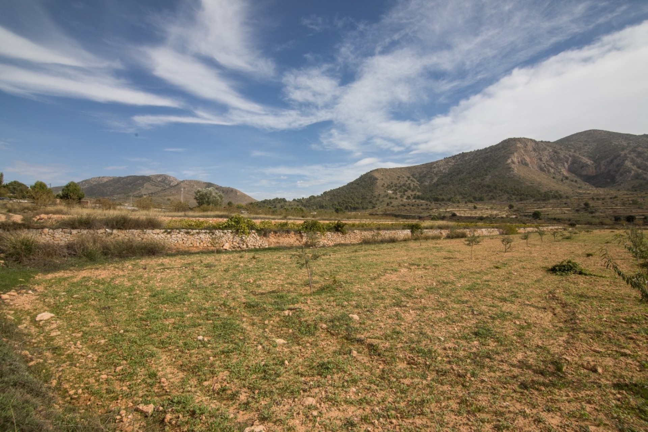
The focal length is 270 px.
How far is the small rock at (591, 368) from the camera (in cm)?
387.5
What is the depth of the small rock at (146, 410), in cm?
314.5
